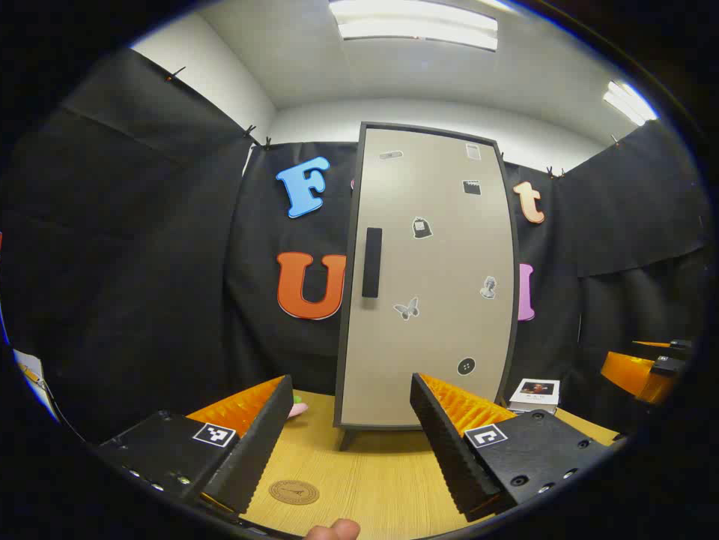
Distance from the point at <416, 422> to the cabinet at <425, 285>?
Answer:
It's about 33.6 cm.
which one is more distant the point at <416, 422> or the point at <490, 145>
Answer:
The point at <490, 145> sits farther back.
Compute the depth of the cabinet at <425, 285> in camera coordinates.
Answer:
45.1 cm or so.
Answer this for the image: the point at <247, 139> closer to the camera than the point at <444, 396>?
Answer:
Nope
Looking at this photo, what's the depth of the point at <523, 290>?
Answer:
87.6 cm.
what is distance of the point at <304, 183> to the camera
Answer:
Close to 102.0 cm.
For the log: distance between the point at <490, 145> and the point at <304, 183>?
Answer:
Approximately 80.5 cm.
